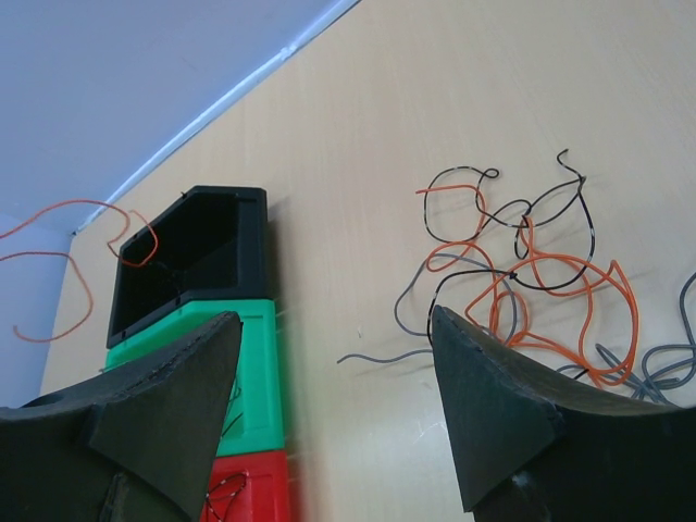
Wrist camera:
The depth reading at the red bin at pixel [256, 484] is 298 mm.
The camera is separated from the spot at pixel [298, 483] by 328 mm.
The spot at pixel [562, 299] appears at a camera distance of 252 mm.
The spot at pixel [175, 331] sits 373 mm from the camera.
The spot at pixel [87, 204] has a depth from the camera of 794 mm.
